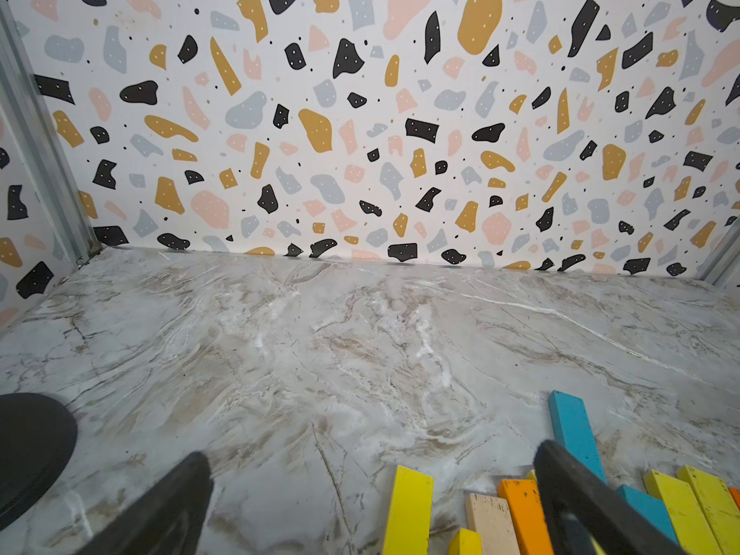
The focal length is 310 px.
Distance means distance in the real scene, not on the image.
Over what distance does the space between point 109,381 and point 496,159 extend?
1.923ft

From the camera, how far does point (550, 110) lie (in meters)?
0.500

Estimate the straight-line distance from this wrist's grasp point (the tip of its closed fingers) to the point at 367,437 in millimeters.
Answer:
204

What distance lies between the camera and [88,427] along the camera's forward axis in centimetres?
25.3

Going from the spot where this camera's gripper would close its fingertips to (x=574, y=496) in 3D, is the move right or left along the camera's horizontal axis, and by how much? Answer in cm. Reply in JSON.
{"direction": "right", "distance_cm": 5.2}

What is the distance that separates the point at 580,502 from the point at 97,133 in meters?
0.605

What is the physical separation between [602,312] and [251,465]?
0.540 meters

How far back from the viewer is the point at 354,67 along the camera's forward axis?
0.437m

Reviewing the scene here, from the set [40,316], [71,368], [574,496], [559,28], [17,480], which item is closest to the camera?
[574,496]

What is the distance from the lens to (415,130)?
0.487 meters

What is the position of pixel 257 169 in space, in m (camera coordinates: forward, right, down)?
(0.482, -0.174, -0.155)

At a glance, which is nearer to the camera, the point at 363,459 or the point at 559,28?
the point at 363,459

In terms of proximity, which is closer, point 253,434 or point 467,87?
point 253,434

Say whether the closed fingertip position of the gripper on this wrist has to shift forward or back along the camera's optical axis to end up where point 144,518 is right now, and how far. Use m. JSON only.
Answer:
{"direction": "back", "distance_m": 0.026}

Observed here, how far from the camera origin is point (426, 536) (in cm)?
20.9

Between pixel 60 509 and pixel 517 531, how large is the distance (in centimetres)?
32.5

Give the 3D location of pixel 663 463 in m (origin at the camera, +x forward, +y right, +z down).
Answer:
(0.300, 0.281, 0.166)

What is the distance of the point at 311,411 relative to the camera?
29.3 cm

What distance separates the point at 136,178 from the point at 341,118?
31.8 centimetres

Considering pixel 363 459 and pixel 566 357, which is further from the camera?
pixel 566 357

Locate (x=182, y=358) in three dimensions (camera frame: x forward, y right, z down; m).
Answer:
(0.325, -0.201, 0.082)

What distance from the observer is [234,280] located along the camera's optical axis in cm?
45.0

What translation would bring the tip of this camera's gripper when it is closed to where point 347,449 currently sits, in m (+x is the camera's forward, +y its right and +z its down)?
(0.175, -0.017, 0.088)

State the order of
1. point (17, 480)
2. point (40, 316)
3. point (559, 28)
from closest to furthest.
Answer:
point (17, 480) → point (40, 316) → point (559, 28)

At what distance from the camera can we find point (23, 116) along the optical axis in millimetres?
383

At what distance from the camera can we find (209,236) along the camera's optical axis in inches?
20.62

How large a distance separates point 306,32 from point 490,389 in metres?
0.469
